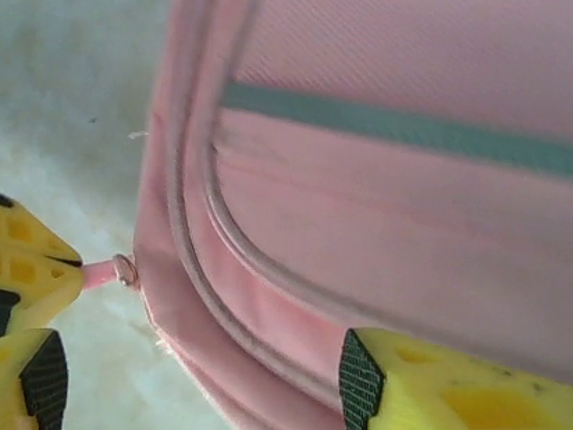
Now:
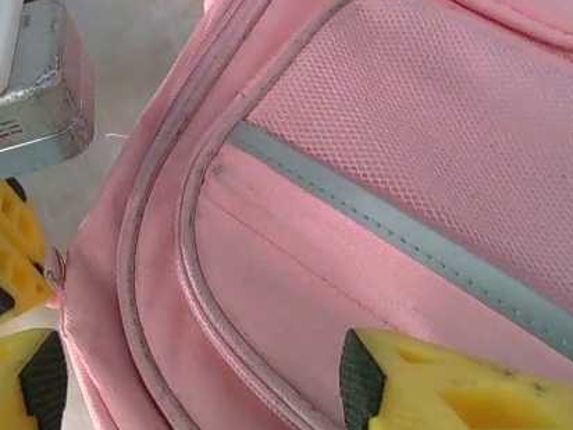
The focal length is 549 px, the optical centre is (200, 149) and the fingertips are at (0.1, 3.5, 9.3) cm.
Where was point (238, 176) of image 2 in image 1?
[242, 135]
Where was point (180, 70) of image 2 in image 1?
[169, 54]
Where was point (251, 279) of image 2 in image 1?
[285, 222]
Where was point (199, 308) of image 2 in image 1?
[250, 264]
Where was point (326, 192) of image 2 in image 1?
[323, 121]
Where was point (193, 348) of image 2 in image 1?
[266, 299]
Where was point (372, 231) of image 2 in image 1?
[375, 140]
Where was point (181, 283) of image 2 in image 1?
[228, 247]
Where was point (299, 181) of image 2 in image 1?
[296, 120]
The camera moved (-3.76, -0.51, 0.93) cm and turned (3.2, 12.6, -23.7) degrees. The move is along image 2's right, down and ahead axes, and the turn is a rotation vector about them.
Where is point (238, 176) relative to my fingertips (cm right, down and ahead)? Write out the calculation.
Same point in image 1: (242, 135)
Lens distortion: small
Corrected for the turn = (242, 135) rotated by (-3.2, -12.6, 23.7) degrees = (120, 158)
Shift in x = 120 − 238 = -118 px
Pixels from centre = 120 − 200 = -80 px
Depth = (focal length × move right − pixels from centre × move ahead) ÷ shift = (549 × (-3.76) − (-80) × 0.93) ÷ (-118) = (-2064.24 − (-74.4)) ÷ (-118) = -1989.84 ÷ (-118) = 16.9 cm
Right of the camera = (x − centre x) × depth ÷ focal length = (238 − 200) × 16.9 ÷ 549 = 1.2 cm
Down from the camera = (y − centre y) × depth ÷ focal length = (176 − 149) × 16.9 ÷ 549 = 0.8 cm
Offset = (right, down, depth) − fingertips = (1.2, 0.8, 16.9) − (0.1, 3.5, 9.3) = (1.1, -2.7, 7.6) cm
Between the fingers? no
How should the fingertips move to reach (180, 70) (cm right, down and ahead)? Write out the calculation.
Same point in image 1: (169, 54)
Lens distortion: small
Corrected for the turn = (169, 54) rotated by (-3.2, -12.6, 23.7) degrees = (85, 53)
Shift in x = 85 − 180 = -95 px
Pixels from centre = 85 − 200 = -115 px
Depth = (focal length × move right − pixels from centre × move ahead) ÷ shift = (549 × (-3.76) − (-115) × 0.93) ÷ (-95) = (-2064.24 − (-106.95)) ÷ (-95) = -1957.29 ÷ (-95) = 20.6 cm
Right of the camera = (x − centre x) × depth ÷ focal length = (180 − 200) × 20.6 ÷ 549 = -0.8 cm
Down from the camera = (y − centre y) × depth ÷ focal length = (70 − 149) × 20.6 ÷ 549 = -3.0 cm
Offset = (right, down, depth) − fingertips = (-0.8, -3.0, 20.6) − (0.1, 3.5, 9.3) = (-0.9, -6.5, 11.3) cm
Between the fingers? no
